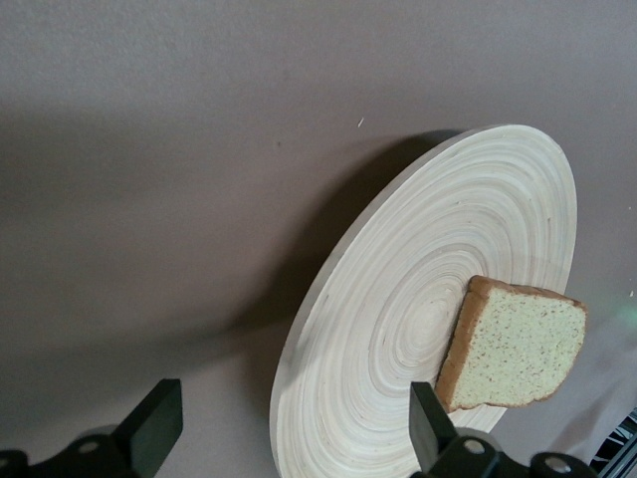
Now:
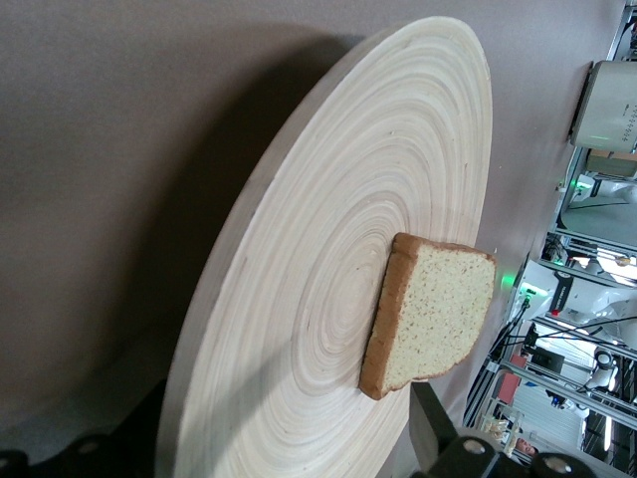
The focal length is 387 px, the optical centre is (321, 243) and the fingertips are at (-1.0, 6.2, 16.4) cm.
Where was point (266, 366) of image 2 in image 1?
[346, 364]
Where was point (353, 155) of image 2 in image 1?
[421, 222]
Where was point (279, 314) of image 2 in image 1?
[358, 329]
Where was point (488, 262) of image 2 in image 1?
[575, 308]
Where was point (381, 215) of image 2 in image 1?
[455, 262]
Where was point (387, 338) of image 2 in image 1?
[458, 362]
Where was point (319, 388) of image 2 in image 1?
[394, 392]
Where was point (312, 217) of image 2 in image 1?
[385, 265]
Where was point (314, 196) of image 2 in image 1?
[385, 253]
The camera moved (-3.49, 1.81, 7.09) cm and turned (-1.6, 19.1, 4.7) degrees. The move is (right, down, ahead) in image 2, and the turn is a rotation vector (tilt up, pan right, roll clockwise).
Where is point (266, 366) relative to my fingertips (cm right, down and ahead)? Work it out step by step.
Match in image 1: (346, 364)
Lens distortion: small
With the camera's turn undone = (346, 364) rotated by (1.6, -19.1, -4.7) degrees = (225, 359)
Disparity in x = 225 − 266 = -41 px
Pixels from centre = 225 − 321 = -96 px
Depth = (focal length × move right − pixels from centre × move ahead) ÷ disparity = (387 × (-3.49) − (-96) × 7.09) ÷ (-41) = (-1350.63 − (-680.64)) ÷ (-41) = -669.99 ÷ (-41) = 16.3 cm
Right of the camera = (x − centre x) × depth ÷ focal length = (266 − 321) × 16.3 ÷ 387 = -2.3 cm
Down from the camera = (y − centre y) × depth ÷ focal length = (366 − 243) × 16.3 ÷ 387 = 5.2 cm
From the fingertips = (right, down, depth) − fingertips = (-2.3, 5.2, 16.3) − (-1.0, 6.2, 16.4) = (-1.3, -1.0, -0.1) cm
Between the fingers? maybe
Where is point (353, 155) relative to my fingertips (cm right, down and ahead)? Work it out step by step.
Match in image 1: (421, 222)
Lens distortion: small
With the camera's turn undone = (421, 222) rotated by (1.6, -19.1, -4.7) degrees = (288, 209)
Disparity in x = 288 − 353 = -65 px
Pixels from centre = 288 − 321 = -33 px
Depth = (focal length × move right − pixels from centre × move ahead) ÷ disparity = (387 × (-3.49) − (-33) × 7.09) ÷ (-65) = (-1350.63 − (-233.97)) ÷ (-65) = -1116.66 ÷ (-65) = 17.2 cm
Right of the camera = (x − centre x) × depth ÷ focal length = (353 − 321) × 17.2 ÷ 387 = 1.4 cm
Down from the camera = (y − centre y) × depth ÷ focal length = (155 − 243) × 17.2 ÷ 387 = -3.9 cm
From the fingertips = (right, down, depth) − fingertips = (1.4, -3.9, 17.2) − (-1.0, 6.2, 16.4) = (2.4, -10.1, 0.8) cm
Between the fingers? no
